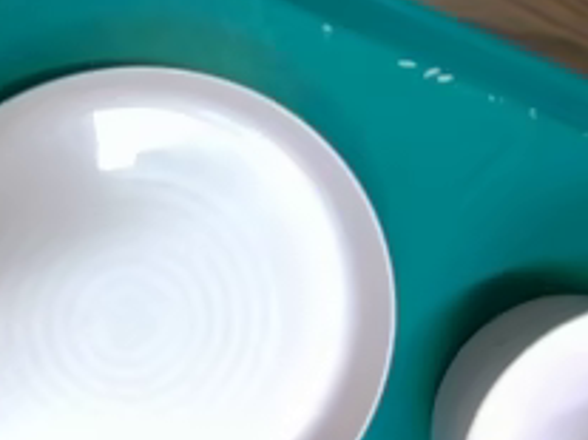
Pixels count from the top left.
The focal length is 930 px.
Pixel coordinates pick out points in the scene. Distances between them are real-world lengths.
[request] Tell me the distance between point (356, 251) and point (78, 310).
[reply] 103 millimetres
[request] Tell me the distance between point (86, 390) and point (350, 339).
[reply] 99 millimetres
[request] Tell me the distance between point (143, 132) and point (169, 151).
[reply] 12 millimetres
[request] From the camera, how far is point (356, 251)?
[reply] 344 millimetres
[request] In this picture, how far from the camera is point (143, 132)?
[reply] 317 millimetres
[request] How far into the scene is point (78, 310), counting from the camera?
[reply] 328 millimetres
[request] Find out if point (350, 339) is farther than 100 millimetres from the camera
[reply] Yes
